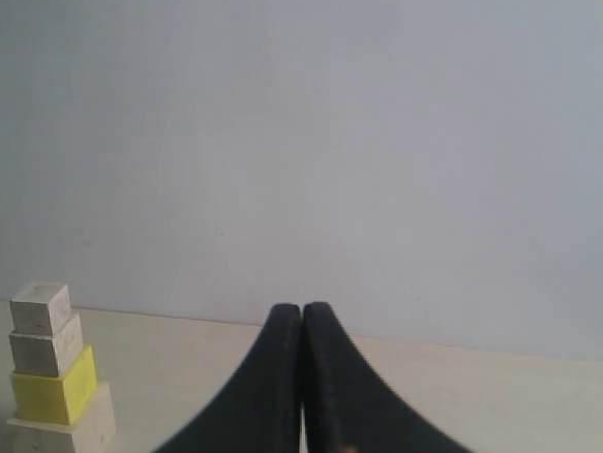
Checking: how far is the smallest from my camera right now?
Looks like 50.8 cm.
